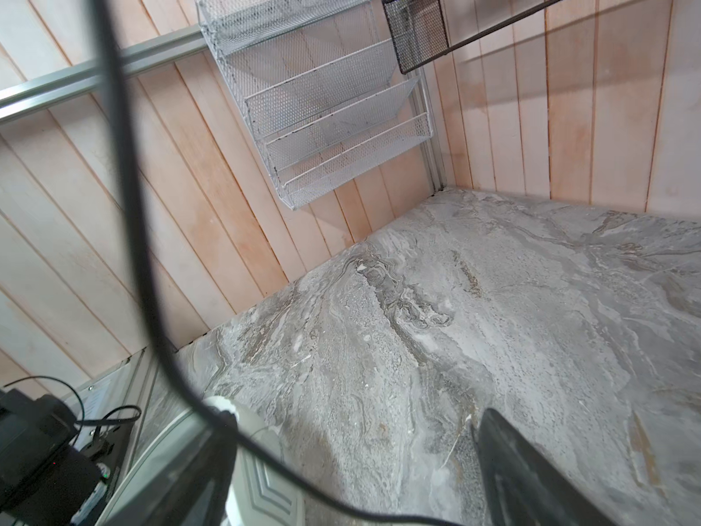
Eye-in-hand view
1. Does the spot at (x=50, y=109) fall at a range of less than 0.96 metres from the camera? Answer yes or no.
Yes.
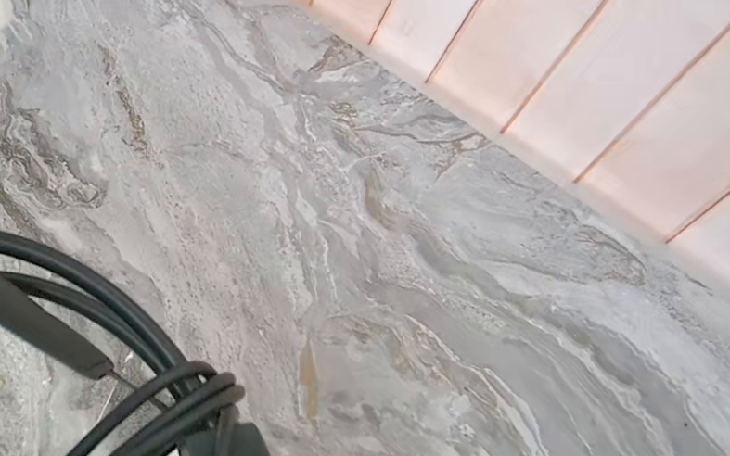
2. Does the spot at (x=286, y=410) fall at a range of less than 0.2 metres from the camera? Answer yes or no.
No.
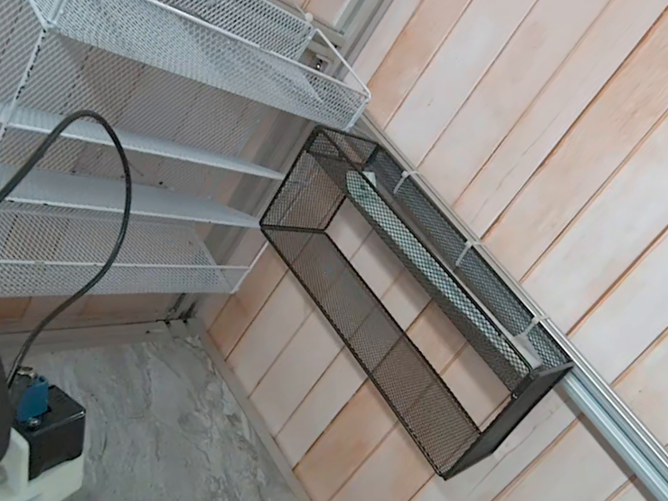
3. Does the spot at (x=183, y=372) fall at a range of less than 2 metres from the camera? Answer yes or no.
Yes.
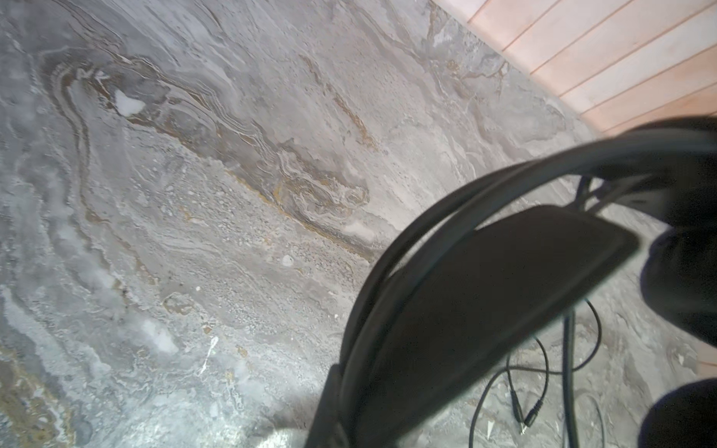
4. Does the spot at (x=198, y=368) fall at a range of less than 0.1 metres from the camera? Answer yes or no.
No.
